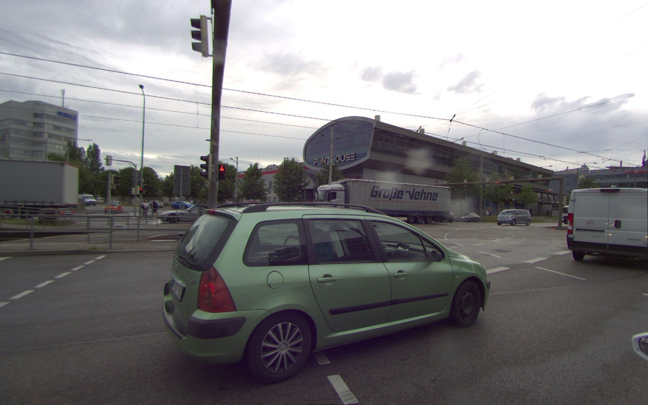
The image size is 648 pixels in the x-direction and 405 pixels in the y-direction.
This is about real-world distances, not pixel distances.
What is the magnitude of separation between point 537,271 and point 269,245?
783cm

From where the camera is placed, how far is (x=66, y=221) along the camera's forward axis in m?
19.9

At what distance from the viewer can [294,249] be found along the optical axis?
3446mm

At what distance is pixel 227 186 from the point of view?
6665cm

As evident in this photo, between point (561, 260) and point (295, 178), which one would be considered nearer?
point (561, 260)

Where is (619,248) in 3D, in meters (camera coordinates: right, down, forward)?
(8.08, 1.16, 9.17)

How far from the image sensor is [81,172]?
2529 cm

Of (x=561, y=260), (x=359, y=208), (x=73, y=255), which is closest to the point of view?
(x=73, y=255)

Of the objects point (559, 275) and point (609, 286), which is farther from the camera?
point (559, 275)

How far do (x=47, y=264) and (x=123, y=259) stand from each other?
1.49 metres

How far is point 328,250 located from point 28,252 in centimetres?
941

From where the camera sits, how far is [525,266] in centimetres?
891

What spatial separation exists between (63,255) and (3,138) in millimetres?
39914

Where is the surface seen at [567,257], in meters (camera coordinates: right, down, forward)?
(7.57, 1.57, 10.43)

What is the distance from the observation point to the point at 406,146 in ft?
211

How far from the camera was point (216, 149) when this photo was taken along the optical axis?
1269 cm

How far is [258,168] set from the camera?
215 ft

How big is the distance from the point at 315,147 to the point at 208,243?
67.5 metres

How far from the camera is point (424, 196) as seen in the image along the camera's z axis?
3629 cm

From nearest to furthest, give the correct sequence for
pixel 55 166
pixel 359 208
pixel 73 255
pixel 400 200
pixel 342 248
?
pixel 342 248
pixel 73 255
pixel 55 166
pixel 359 208
pixel 400 200

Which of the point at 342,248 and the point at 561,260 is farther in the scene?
the point at 561,260

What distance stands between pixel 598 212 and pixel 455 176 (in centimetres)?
4883

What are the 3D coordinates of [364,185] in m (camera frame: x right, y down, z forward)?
(3.74, -1.85, 32.37)
